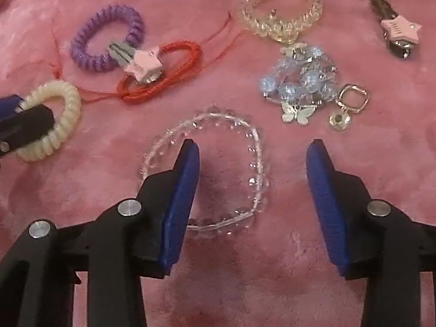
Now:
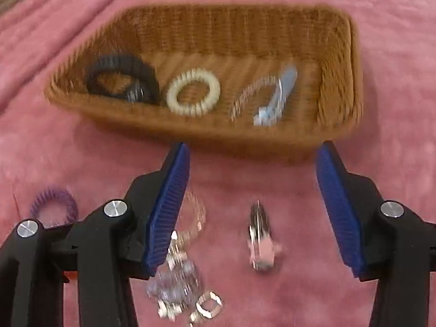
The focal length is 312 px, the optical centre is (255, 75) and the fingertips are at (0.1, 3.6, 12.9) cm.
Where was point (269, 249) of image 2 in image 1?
[408, 28]
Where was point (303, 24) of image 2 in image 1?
out of view
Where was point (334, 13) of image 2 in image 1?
out of view
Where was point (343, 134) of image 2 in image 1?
out of view
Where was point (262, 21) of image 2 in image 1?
out of view
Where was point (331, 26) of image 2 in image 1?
out of view
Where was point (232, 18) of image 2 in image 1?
out of view
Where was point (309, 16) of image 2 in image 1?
out of view
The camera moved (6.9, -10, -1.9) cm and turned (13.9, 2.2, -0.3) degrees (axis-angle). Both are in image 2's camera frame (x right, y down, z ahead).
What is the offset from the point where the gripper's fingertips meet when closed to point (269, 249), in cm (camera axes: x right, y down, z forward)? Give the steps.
Same point in image 1: (408, 28)
Lens distortion: too large to triangulate
Estimated depth ≈ 17.8 cm
Right of the camera ≈ 0.9 cm
Down from the camera ≈ 11.2 cm
From the fingertips = (right, down, depth) - fingertips = (0.9, 11.2, 17.8) - (0.1, 3.6, 12.9) = (0.8, 7.6, 4.9) cm
Would the fingertips close on that exact spot? no
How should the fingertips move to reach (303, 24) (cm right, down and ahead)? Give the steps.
Same point in image 1: out of view, so can't triangulate
Estimated depth ≈ 33.2 cm
Right of the camera = (x - centre x) * depth / focal length = (303 - 255) * 33.2 / 312 = 5.1 cm
Down from the camera = (y - centre y) * depth / focal length = (24 - 75) * 33.2 / 312 = -5.4 cm
From the fingertips = (right, down, depth) - fingertips = (5.1, -5.4, 33.2) - (0.1, 3.6, 12.9) = (5.0, -9.0, 20.3) cm
Would the fingertips close on that exact spot? no
